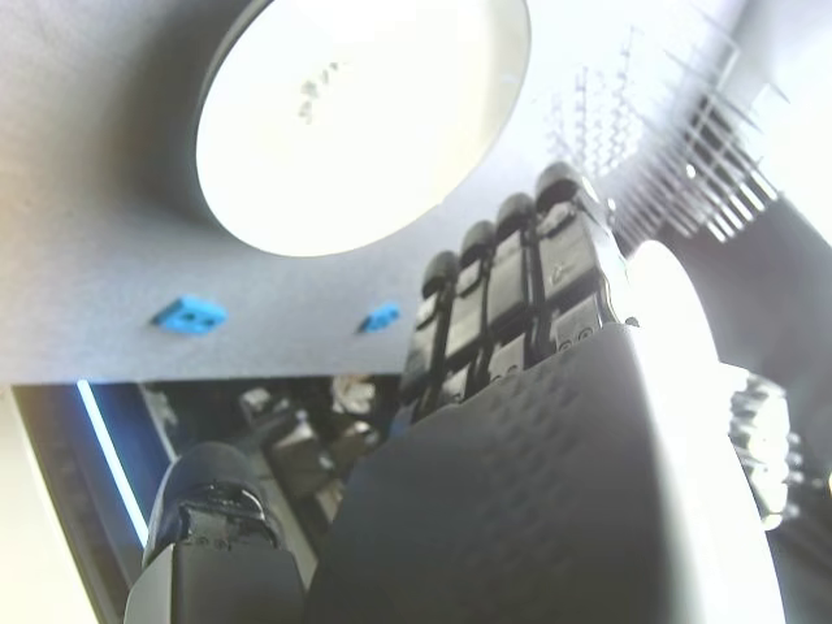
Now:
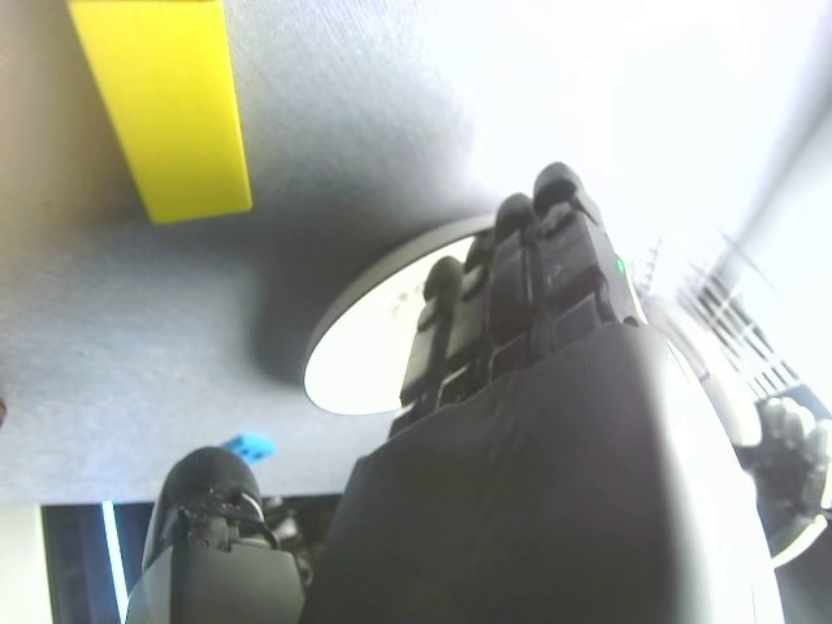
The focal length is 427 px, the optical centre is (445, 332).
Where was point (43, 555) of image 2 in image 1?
[32, 454]
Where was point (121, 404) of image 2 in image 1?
[9, 249]
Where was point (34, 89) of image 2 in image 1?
out of view
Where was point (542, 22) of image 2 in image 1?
out of view
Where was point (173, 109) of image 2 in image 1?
out of view
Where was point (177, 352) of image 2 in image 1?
[45, 172]
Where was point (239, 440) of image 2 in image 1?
[179, 303]
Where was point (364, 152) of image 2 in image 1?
out of view
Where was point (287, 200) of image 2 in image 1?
out of view
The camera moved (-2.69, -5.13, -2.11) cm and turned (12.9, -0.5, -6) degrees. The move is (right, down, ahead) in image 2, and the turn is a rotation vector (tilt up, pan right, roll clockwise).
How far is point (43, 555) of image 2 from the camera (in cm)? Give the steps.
Same point in image 1: (32, 454)
Lens distortion: too large to triangulate
Depth by eye ≈ 40.7 cm
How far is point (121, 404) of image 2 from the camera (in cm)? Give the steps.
Same point in image 1: (9, 249)
Lens distortion: too large to triangulate
Depth by eye ≈ 21.5 cm
